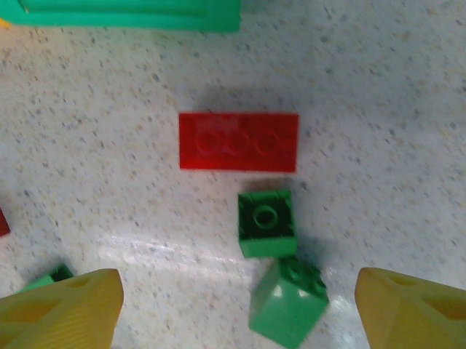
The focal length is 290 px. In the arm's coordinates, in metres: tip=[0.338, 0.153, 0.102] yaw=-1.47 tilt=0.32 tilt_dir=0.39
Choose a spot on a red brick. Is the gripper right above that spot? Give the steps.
Red brick: pixel (239, 141)
Where the gripper would land: (249, 219)
Gap right in the image ≈ -0.005 m
Gap up in the image ≈ 0.044 m
Image right, in the arm's axes = (cos(yaw), sin(yaw)) = (cos(-1.47), sin(-1.47)) = (0.101, -0.995)
Image up, in the arm's axes = (-sin(yaw), cos(yaw)) = (0.995, 0.101)
Move = gap right * image right + gap up * image up = -0.005 * (0.101, -0.995) + 0.044 * (0.995, 0.101) = (0.043, 0.009) m
New position = tip + move = (0.338, 0.153) + (0.043, 0.009) = (0.381, 0.162) m
Length of the move = sqrt(0.043^2 + 0.009^2) = 0.044 m
Lined up (within 0.02 m)? 0.044 >= 0.02, so no
